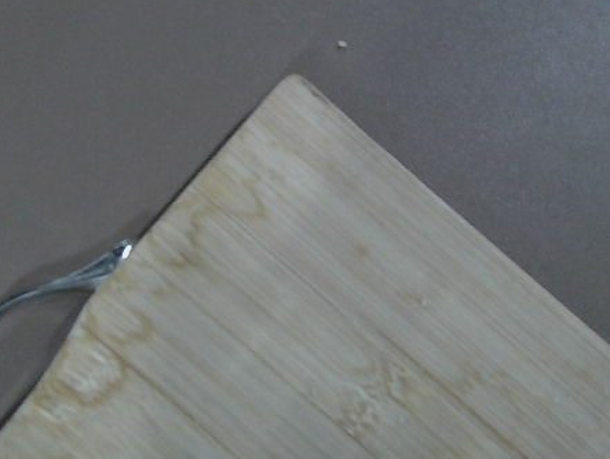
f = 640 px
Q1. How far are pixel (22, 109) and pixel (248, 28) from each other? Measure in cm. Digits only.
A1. 6.9

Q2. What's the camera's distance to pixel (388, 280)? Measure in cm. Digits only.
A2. 16.8

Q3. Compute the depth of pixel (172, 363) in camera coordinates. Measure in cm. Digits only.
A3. 16.1

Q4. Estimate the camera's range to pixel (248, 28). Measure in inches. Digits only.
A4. 7.4

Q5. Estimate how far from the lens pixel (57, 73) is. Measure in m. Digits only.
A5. 0.183

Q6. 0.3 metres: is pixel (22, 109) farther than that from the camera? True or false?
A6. false

